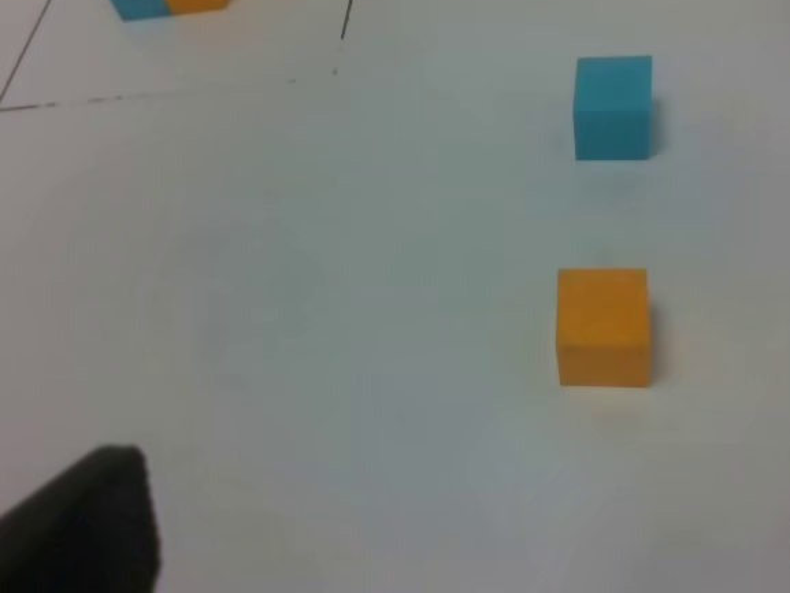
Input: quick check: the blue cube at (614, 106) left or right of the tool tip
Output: Right.
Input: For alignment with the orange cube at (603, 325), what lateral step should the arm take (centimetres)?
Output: 6.9 centimetres right.
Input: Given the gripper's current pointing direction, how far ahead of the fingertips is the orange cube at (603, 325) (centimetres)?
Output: About 22.4 centimetres.
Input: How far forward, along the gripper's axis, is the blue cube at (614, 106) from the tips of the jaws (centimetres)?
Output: About 33.5 centimetres.
